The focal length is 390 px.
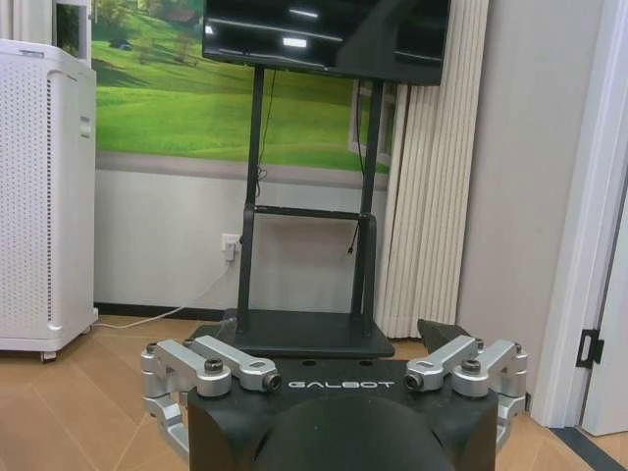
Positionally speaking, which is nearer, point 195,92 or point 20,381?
point 20,381

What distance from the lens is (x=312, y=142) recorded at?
1.787 metres

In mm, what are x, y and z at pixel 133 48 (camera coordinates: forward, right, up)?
(1664, -762, 828)

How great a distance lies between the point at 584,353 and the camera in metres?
1.194

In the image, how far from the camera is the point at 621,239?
44.29 inches

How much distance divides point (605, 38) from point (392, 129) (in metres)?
0.847

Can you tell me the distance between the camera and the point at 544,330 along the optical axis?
50.23 inches

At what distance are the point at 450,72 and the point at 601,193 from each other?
32.78 inches

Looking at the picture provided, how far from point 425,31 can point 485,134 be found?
1.647 ft

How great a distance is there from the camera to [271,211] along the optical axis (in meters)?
1.538

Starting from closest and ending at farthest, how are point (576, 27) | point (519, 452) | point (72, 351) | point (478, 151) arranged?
point (519, 452) → point (576, 27) → point (72, 351) → point (478, 151)

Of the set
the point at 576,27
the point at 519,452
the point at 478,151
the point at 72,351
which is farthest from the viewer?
the point at 478,151

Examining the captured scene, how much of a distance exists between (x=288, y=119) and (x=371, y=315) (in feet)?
3.124

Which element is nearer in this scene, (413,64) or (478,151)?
(413,64)

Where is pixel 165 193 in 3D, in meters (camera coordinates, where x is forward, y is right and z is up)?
(1.771, -0.661, 0.206)

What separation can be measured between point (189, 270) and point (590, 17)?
177.7 cm

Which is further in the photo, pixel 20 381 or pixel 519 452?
pixel 20 381

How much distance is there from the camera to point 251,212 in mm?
1569

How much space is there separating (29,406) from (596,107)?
1.850 m

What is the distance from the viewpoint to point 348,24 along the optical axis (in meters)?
1.492

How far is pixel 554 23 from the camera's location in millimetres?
1295

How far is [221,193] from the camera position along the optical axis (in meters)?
1.792

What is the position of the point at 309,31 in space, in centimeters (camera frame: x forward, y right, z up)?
(147.9, 0.3, 80.0)
